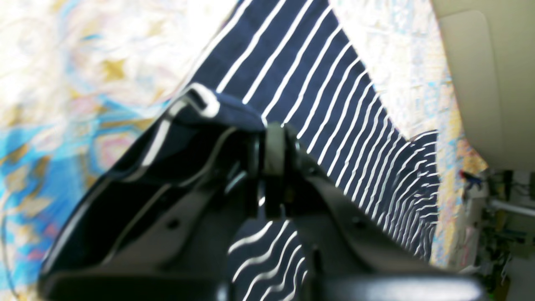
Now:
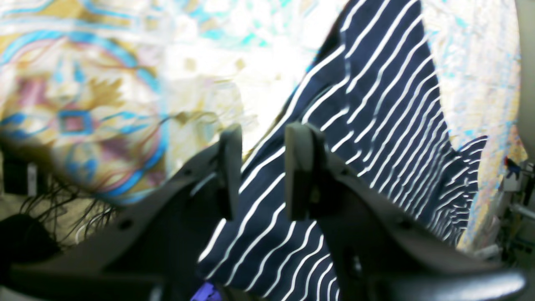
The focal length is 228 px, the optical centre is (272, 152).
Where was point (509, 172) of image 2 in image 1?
[469, 184]
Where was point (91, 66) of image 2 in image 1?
out of view
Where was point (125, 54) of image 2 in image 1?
out of view
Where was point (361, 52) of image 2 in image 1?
hidden
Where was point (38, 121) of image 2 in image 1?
out of view
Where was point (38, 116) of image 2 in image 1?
out of view
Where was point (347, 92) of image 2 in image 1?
hidden
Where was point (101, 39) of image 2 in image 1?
out of view
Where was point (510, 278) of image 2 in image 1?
on the gripper
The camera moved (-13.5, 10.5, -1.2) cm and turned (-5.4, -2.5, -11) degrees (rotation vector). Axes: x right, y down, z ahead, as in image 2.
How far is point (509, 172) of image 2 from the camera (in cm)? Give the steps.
In image 1: (469, 184)
Lens distortion: small
Corrected for the turn = (469, 184) rotated by (5.4, 2.5, 11) degrees = (475, 202)
Disparity in x = 475 - 509 = -34 px
Pixels from centre = 475 - 272 = 203 px
Depth = (focal length * move right - pixels from centre * move ahead) / disparity = (228 * (-13.5) - 203 * (-1.2)) / (-34) = (-3078 - (-243.6)) / (-34) = -2834.4 / (-34) = 83.4 cm
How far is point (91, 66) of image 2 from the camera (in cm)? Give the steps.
In image 1: out of view, so can't triangulate
Depth ~ 11.5 cm
